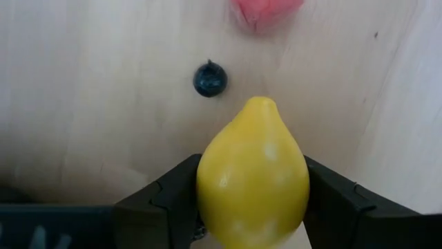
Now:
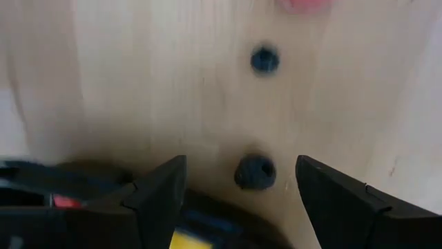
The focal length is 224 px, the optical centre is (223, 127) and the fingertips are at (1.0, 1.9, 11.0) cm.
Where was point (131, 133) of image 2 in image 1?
[42, 148]
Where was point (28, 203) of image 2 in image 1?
out of view
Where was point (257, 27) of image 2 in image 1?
[208, 44]
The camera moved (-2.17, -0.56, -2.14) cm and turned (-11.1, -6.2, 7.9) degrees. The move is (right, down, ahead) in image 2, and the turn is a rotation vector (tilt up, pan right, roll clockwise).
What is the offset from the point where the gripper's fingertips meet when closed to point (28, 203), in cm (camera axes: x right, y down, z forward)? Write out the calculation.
Match in image 1: out of view, so can't triangulate
Depth ~ 12.6 cm
Right of the camera = (x - centre x) * depth / focal length = (28 - 223) * 12.6 / 224 = -11.0 cm
Down from the camera = (y - centre y) * depth / focal length = (203 - 127) * 12.6 / 224 = 4.3 cm
Offset = (right, down, depth) - fingertips = (-11.0, 4.3, 12.6) - (1.0, 1.9, 11.0) = (-12.0, 2.4, 1.6) cm
If I closed now, would that point be between the fingertips? no
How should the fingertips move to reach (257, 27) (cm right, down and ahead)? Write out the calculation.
Match in image 1: (208, 44)
Lens distortion: small
With the camera's turn undone = (208, 44) rotated by (11.1, 6.2, -7.9) degrees = (216, -8)
Shift in x = 216 - 257 = -41 px
Pixels from centre = 216 - 223 = -7 px
Depth = (focal length * move right - pixels from centre * move ahead) / shift = (224 * (-2.17) - (-7) * (-2.14)) / (-41) = (-486.08 - 14.98) / (-41) = -501.06 / (-41) = 12.2 cm
Right of the camera = (x - centre x) * depth / focal length = (257 - 223) * 12.2 / 224 = 1.9 cm
Down from the camera = (y - centre y) * depth / focal length = (27 - 127) * 12.2 / 224 = -5.4 cm
Offset = (right, down, depth) - fingertips = (1.9, -5.4, 12.2) - (1.0, 1.9, 11.0) = (0.9, -7.3, 1.2) cm
If I closed now, would that point be between the fingertips? no
